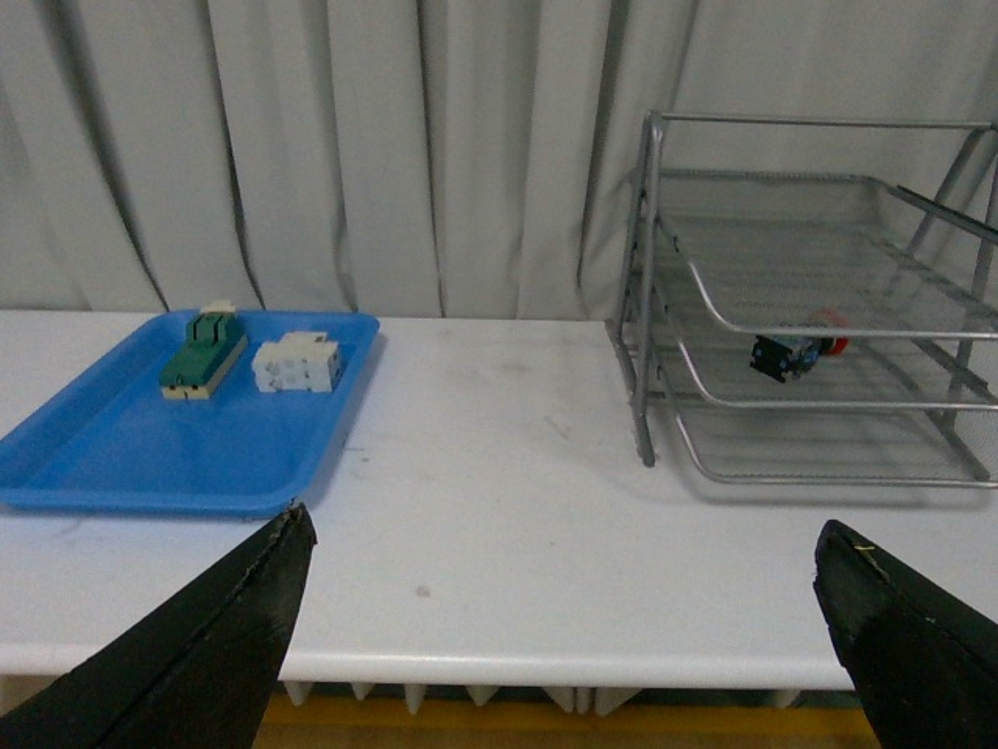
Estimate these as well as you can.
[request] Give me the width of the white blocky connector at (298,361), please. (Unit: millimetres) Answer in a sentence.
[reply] A grasp on the white blocky connector at (298,361) requires a jaw opening of about 85 millimetres.
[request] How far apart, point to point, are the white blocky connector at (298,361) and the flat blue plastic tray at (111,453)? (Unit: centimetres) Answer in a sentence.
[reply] The distance from the white blocky connector at (298,361) to the flat blue plastic tray at (111,453) is 18.0 centimetres.
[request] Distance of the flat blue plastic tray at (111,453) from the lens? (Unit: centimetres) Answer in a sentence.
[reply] From the viewpoint of this photo, the flat blue plastic tray at (111,453) is 54.2 centimetres away.
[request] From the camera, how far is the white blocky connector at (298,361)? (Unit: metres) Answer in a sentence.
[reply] Along the camera's viewing axis, the white blocky connector at (298,361) is 0.614 metres out.
